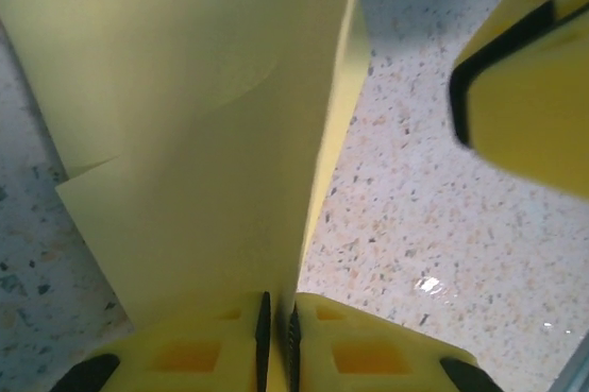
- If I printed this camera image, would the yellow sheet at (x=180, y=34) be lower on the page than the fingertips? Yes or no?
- no
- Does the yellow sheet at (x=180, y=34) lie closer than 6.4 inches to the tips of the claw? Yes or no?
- yes
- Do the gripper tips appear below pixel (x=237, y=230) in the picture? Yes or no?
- yes
